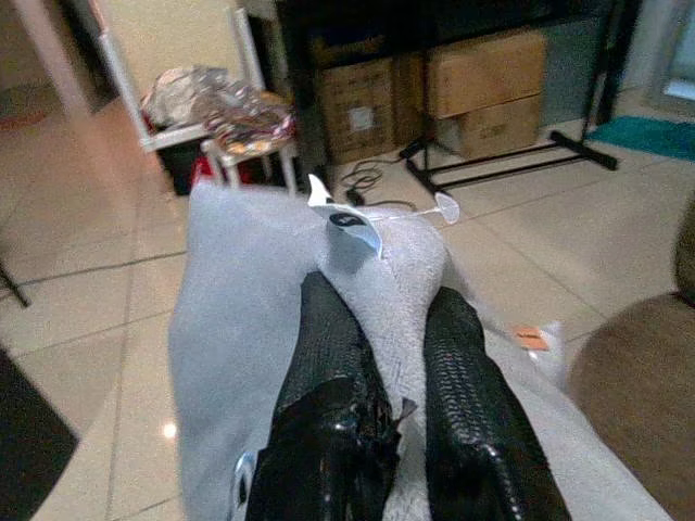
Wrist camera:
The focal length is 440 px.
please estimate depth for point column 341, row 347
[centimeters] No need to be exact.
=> ~6 centimeters
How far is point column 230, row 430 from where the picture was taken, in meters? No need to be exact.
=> ~0.12 meters
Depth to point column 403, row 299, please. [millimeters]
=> ~70 millimeters
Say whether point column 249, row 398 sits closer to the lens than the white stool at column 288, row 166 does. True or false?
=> True
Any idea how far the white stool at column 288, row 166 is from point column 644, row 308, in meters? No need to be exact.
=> ~1.29 meters
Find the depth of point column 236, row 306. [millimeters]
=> ~136 millimeters
